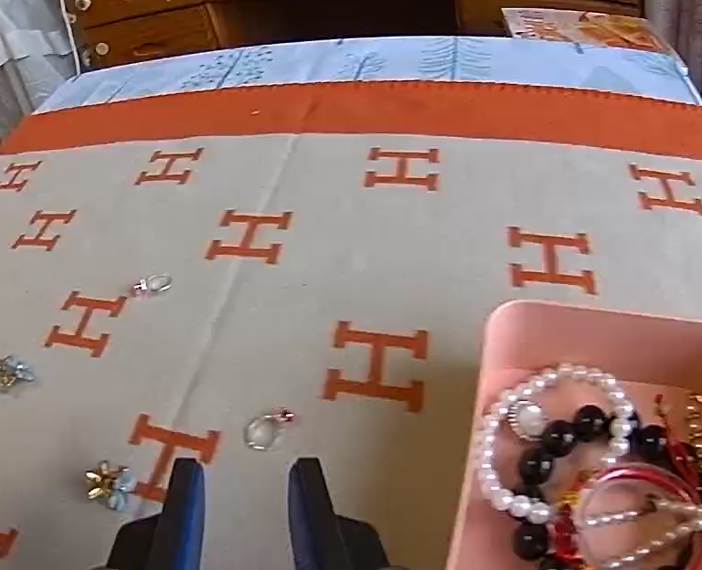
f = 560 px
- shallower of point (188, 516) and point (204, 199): Point (188, 516)
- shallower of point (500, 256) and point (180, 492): Point (180, 492)
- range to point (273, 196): 14 in
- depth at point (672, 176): 13 in
